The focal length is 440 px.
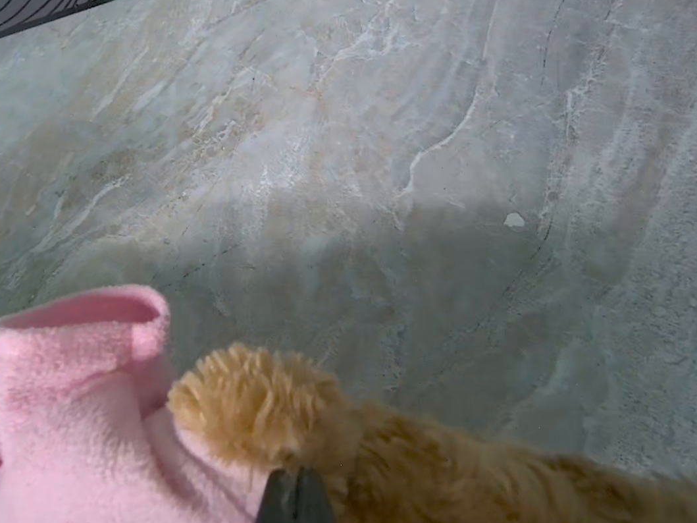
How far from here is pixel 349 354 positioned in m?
0.225

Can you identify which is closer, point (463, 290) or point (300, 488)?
point (300, 488)

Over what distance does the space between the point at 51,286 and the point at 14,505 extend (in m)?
0.225

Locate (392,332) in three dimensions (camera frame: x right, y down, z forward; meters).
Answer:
(0.020, 0.032, 0.223)

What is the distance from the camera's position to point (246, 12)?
33.7 cm

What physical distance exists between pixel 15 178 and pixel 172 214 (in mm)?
185

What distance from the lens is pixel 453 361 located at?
0.212 meters

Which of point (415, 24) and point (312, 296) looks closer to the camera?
point (312, 296)

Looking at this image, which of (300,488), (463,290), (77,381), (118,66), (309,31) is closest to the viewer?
(300,488)

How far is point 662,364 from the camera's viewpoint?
19.4 cm

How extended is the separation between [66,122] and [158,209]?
0.153 metres

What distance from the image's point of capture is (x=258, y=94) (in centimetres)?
30.3

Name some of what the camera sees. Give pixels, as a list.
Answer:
- paw (259, 404)

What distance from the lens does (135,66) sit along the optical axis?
354 millimetres

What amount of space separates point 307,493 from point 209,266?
19.9 cm

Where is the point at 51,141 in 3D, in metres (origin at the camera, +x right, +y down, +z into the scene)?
(-0.258, -0.098, 0.352)

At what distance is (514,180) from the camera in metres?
0.234

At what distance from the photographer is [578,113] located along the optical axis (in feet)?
0.781
